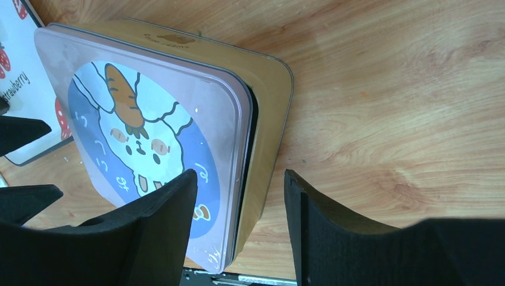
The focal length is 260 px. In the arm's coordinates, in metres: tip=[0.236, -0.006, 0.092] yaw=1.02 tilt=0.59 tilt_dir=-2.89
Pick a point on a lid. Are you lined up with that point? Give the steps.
Lid: pixel (156, 107)
Spot straight below the gripper: (254, 159)
Gap right in the image ≈ -0.067 m
Gap up in the image ≈ 0.028 m
Image right, in the arm's axes = (cos(yaw), sin(yaw)) = (cos(1.02), sin(1.02)) = (0.523, 0.852)
Image up, in the arm's axes = (-sin(yaw), cos(yaw)) = (-0.852, 0.523)
Move = gap right × image right + gap up × image up = -0.067 × (0.523, 0.852) + 0.028 × (-0.852, 0.523) = (-0.059, -0.042) m
New position = tip + move = (0.236, -0.006) + (-0.059, -0.042) = (0.177, -0.048) m
Length of the move = √((-0.059)² + (-0.042)²) = 0.072 m
Lined up (within 0.02 m)? 0.072 ≥ 0.02, so no
